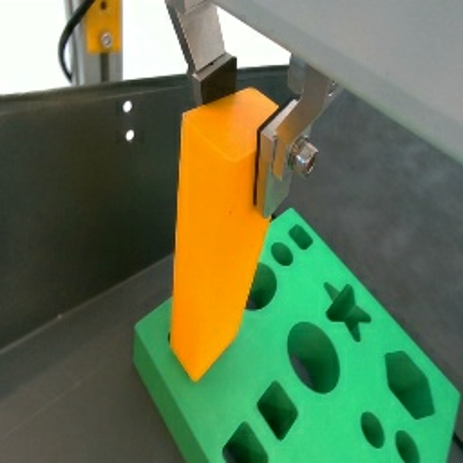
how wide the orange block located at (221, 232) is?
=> Probably around 5.0 cm.
